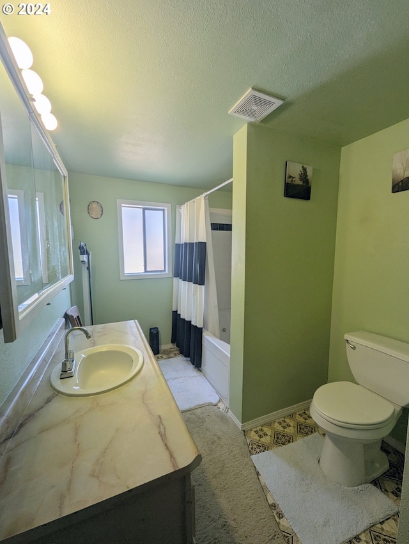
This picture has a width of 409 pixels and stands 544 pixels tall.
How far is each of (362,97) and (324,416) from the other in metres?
1.91

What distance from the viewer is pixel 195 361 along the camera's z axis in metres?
2.46

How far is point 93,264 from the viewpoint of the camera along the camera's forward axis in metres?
2.58

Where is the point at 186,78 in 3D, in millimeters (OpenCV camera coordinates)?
(-93, -1018, 1094)

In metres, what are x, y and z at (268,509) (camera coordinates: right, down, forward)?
(0.36, 1.31, 1.15)

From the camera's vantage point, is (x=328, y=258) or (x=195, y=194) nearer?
(x=328, y=258)

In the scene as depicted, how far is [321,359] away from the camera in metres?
1.96

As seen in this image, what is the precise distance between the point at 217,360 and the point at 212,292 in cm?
74

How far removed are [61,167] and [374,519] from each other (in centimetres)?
300

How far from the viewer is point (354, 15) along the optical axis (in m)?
0.82

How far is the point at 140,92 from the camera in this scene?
3.92 feet

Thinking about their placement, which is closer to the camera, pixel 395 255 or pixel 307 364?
pixel 395 255

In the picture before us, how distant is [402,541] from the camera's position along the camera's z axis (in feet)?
2.49

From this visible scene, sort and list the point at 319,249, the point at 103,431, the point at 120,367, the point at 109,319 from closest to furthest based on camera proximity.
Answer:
1. the point at 103,431
2. the point at 120,367
3. the point at 319,249
4. the point at 109,319

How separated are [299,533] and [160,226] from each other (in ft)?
9.84

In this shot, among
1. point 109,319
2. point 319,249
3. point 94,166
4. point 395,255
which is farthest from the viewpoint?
point 109,319

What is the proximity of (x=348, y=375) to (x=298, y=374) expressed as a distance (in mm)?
436

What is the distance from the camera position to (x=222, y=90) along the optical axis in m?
1.17

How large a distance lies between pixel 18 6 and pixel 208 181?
7.02 ft

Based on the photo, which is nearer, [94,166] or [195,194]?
[94,166]

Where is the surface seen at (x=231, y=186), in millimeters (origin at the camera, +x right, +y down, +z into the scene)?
(389, -1251, 3045)

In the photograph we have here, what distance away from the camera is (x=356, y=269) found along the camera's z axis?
1750 mm

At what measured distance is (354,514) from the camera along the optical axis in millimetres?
1130
